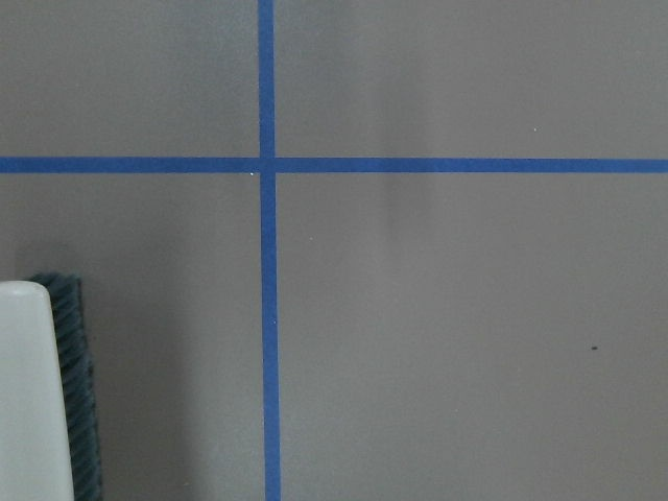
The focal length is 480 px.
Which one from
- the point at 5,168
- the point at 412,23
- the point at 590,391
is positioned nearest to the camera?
the point at 5,168

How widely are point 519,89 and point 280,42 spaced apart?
0.17 meters

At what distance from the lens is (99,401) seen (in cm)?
30.1

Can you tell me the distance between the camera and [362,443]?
1.061ft

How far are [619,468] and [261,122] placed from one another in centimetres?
35.1

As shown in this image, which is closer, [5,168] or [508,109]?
[5,168]

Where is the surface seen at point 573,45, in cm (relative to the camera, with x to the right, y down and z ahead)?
(16.7, -14.3, 33.8)

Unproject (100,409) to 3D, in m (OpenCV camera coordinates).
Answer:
(-0.147, 0.101, 0.302)

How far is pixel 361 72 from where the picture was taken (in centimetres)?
31.9

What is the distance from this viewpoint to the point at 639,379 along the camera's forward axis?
1.145ft

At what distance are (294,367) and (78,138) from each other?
19.8 centimetres

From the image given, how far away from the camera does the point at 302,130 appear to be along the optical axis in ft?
1.03

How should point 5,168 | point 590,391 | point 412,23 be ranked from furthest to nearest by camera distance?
point 590,391 > point 412,23 > point 5,168

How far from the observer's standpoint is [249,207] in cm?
31.2

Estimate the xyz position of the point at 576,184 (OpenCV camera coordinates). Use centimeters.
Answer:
(17.0, -4.6, 34.0)

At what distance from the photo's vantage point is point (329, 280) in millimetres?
319

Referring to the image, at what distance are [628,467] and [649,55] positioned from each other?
11.73 inches

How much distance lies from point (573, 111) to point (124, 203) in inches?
12.17

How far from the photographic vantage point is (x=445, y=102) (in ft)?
1.07

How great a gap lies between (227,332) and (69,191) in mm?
131

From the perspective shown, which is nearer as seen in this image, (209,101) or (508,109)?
(209,101)

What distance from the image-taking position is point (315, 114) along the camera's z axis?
0.32 metres
